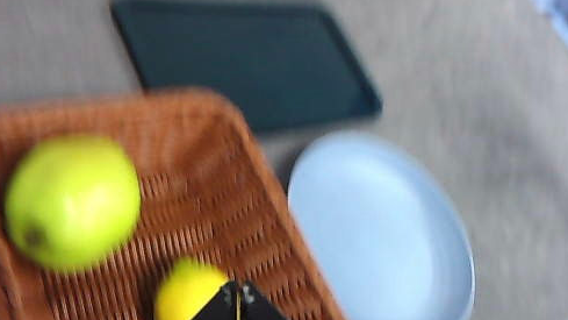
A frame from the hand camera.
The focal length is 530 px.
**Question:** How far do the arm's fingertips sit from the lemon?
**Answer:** around 18.3 centimeters

